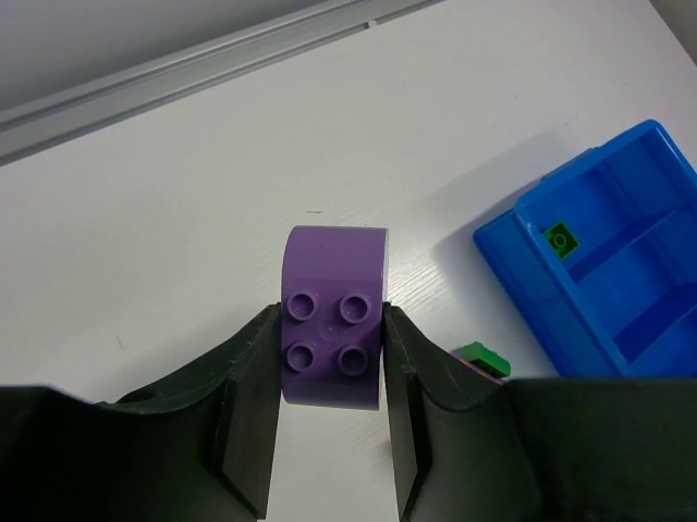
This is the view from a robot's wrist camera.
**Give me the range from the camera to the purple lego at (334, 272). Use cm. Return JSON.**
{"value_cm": 13.1}

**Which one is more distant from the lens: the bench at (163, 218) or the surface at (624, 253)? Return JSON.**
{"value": "surface at (624, 253)"}

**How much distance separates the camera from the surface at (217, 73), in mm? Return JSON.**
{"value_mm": 407}

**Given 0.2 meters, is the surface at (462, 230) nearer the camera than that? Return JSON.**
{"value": false}

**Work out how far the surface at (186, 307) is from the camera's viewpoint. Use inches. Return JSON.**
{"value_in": 13.8}

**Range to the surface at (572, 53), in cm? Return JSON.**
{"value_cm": 51.8}

